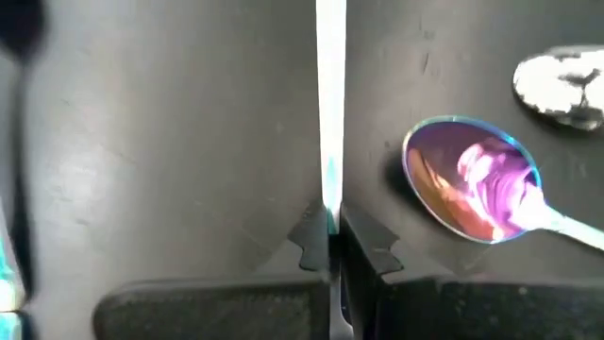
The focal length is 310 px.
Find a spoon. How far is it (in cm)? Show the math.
Position in the image: (468, 165)
Edges: (461, 235), (534, 163)
Size in pixels = √((534 − 461)² + (235 − 163)²) = 103 px
True size ≈ 3.4 cm
Depth = focal length × true size ÷ size in pixels = 310 × 3.4 ÷ 103 = 10.2 cm
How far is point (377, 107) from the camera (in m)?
0.136
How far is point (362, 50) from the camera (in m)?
0.140
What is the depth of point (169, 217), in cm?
14.3
